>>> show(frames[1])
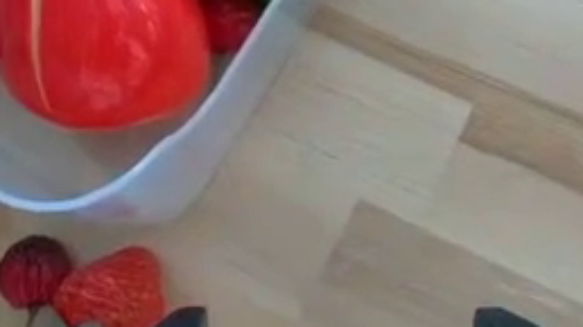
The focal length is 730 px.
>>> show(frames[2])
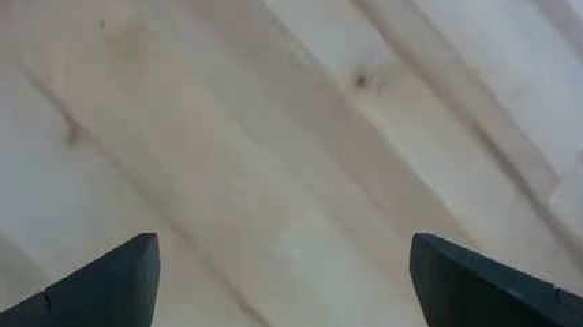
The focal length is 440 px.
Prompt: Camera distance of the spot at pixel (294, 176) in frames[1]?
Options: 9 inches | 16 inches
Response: 9 inches

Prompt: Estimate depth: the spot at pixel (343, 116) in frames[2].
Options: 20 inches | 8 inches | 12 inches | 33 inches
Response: 8 inches

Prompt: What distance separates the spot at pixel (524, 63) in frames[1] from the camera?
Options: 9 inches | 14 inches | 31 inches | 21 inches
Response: 9 inches

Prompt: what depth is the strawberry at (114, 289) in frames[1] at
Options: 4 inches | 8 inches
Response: 8 inches

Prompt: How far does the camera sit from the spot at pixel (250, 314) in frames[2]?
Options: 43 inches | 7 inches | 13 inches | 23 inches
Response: 7 inches

